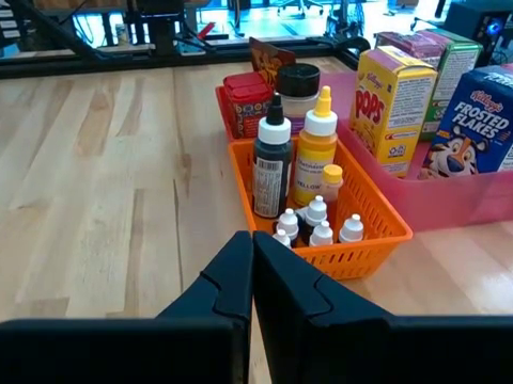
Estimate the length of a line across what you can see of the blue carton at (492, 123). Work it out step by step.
Physical span ≈ 9.0 cm
Edge pixels: (486, 67), (498, 171)
Apparent span = √((498 - 486)² + (171 - 67)²) = 105 px
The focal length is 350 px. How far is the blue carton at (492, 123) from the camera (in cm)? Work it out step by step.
Distance from the camera = focal length × physical span / apparent span = 350 × 9.0 / 105 = 30.0 cm
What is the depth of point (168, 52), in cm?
70.8
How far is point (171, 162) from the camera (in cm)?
42.7
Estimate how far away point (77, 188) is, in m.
0.39
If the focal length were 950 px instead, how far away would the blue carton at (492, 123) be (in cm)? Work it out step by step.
Distance from the camera = focal length × physical span / apparent span = 950 × 9.0 / 105 = 81.4 cm
